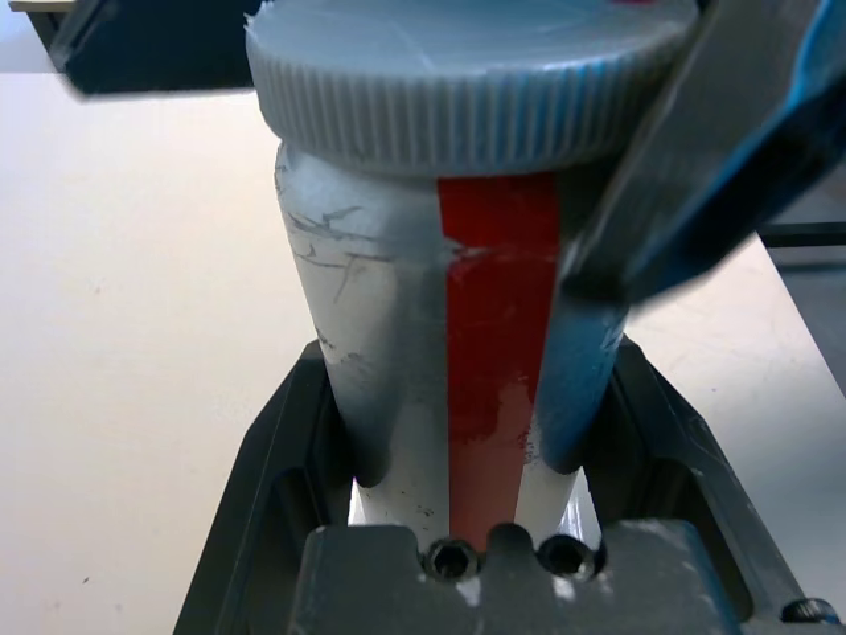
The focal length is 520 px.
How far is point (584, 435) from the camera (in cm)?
9.4
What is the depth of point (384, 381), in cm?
7.6
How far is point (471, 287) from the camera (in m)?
0.06
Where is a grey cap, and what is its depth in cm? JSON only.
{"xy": [401, 86], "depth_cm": 4.9}
